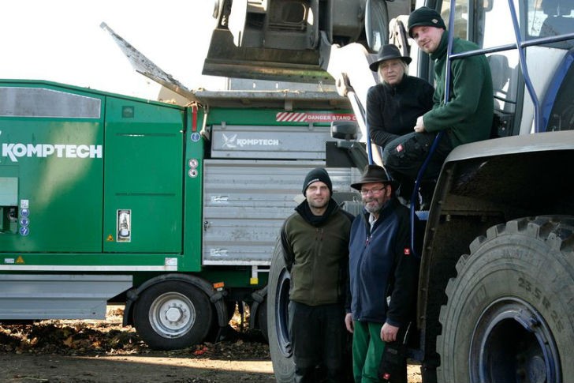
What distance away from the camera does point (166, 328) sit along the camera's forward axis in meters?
11.4

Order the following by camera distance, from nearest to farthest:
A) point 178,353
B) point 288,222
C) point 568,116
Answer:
point 568,116, point 288,222, point 178,353

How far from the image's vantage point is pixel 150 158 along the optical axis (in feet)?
36.9

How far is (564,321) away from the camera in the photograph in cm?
360

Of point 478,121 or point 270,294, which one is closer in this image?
point 478,121

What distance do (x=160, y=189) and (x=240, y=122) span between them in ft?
4.36

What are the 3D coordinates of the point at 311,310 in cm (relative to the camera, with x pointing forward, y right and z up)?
(642, 18, -85)

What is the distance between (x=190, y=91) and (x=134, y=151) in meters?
1.04

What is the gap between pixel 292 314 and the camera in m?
6.54

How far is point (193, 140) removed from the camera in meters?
11.3

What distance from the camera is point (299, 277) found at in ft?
21.4

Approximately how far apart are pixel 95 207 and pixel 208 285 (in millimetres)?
1723

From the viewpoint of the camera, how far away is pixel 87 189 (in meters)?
11.2

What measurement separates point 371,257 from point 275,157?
6005 millimetres

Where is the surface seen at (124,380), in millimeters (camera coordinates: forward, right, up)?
(8805, -1581, -1839)

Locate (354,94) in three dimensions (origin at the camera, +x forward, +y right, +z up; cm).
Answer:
(708, 53, 76)

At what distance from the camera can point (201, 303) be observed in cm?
1134

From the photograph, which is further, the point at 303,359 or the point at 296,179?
the point at 296,179

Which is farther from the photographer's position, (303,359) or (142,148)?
(142,148)

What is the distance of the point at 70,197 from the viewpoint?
36.9 feet

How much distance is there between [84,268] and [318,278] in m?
5.59

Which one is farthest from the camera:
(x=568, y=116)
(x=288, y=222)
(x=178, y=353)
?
(x=178, y=353)

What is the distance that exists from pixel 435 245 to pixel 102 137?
7123 millimetres
